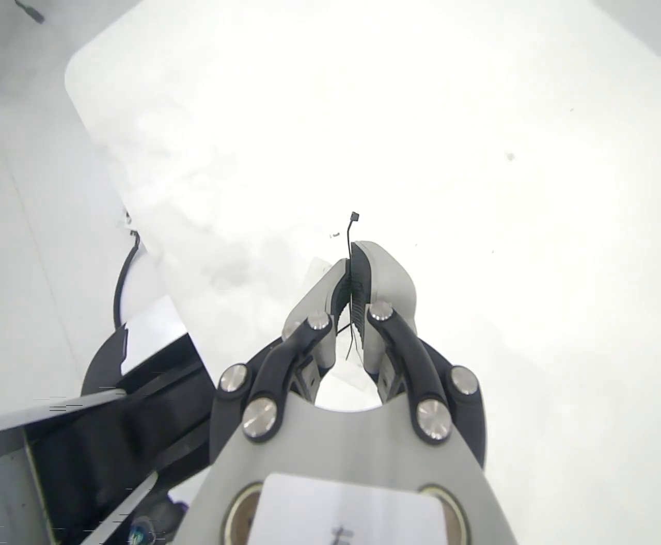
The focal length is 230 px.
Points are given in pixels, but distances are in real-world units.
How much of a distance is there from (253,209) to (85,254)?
142.2 cm

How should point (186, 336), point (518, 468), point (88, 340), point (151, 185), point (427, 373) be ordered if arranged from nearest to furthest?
point (427, 373)
point (518, 468)
point (151, 185)
point (186, 336)
point (88, 340)

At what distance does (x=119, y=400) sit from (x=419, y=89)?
2.681 ft

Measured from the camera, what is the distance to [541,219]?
235 millimetres

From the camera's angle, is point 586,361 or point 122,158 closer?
point 586,361

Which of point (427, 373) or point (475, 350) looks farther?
point (475, 350)

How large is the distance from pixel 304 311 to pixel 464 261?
0.205 m

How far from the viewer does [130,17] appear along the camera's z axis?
13.48 inches

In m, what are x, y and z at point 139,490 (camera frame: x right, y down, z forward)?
(-0.415, 0.463, 0.448)

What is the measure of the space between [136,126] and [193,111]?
87mm

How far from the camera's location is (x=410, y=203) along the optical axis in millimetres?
257

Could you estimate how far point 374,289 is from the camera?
0.304 feet

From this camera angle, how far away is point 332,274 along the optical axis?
0.110m

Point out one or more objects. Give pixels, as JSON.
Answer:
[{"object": "zip tie", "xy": [355, 217]}]

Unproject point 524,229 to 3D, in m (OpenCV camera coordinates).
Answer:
(0.179, -0.026, 0.236)

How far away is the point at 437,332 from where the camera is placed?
237mm

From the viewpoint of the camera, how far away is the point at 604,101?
9.23 inches

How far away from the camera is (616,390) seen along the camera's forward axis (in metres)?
0.209
